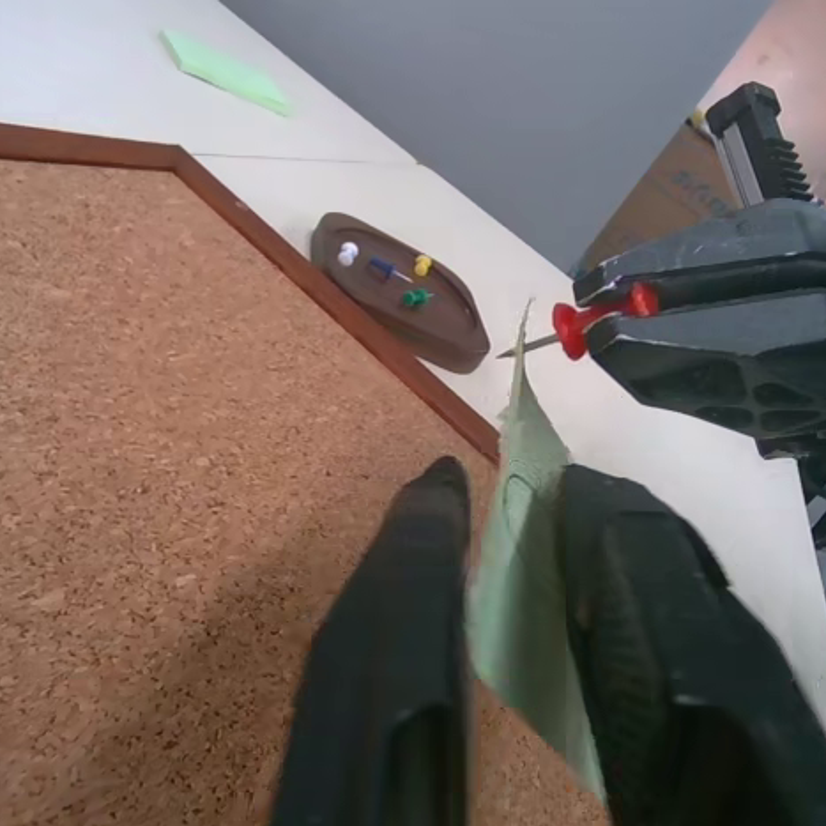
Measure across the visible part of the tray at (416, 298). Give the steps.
Actual span ≈ 10.4 cm
Endpoints: (322, 220), (485, 356)
Span in pixels = √((485 - 322)² + (356 - 220)²) = 212 px
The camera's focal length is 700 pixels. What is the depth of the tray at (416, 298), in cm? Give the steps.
Depth = focal length · actual span / span in pixels = 700 · 10.4 / 212 = 34.3 cm
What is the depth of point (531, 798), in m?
0.152
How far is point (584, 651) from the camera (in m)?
0.076
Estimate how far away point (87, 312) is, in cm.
18.5
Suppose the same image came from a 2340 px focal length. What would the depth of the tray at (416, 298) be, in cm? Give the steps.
Depth = focal length · actual span / span in pixels = 2340 · 10.4 / 212 = 114.8 cm
